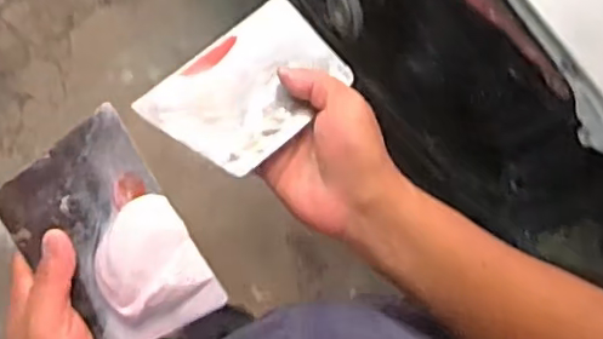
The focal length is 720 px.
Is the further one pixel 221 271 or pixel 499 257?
pixel 221 271

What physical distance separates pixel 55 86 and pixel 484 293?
1360 mm

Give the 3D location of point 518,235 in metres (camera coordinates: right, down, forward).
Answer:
(0.349, 0.106, 1.155)

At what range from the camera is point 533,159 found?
1068mm

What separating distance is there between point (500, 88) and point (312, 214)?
0.633m

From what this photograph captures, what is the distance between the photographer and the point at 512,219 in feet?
3.739

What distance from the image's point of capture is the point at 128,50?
1.640 meters

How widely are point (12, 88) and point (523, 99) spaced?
3.678 feet

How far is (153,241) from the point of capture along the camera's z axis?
43.6cm

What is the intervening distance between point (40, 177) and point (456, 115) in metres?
0.773

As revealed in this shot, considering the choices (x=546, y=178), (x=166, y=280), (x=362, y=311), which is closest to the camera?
(x=166, y=280)

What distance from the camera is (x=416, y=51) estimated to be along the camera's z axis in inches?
42.88

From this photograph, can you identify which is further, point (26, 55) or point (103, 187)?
point (26, 55)

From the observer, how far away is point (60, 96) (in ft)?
5.303

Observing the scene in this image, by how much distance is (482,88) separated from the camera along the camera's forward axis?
1.061 metres

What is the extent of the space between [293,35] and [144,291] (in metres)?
0.218

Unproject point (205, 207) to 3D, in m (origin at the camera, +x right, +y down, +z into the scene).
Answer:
(-0.203, 0.081, 1.535)

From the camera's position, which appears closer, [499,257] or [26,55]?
[499,257]

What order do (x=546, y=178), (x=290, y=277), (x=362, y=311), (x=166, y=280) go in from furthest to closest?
(x=290, y=277) > (x=546, y=178) > (x=362, y=311) > (x=166, y=280)

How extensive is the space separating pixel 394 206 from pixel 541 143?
0.641m

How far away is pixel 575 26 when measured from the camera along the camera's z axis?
855mm

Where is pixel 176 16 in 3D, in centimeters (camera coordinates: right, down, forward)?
(-28.5, -35.0, 165.9)

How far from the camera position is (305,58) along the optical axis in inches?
20.80
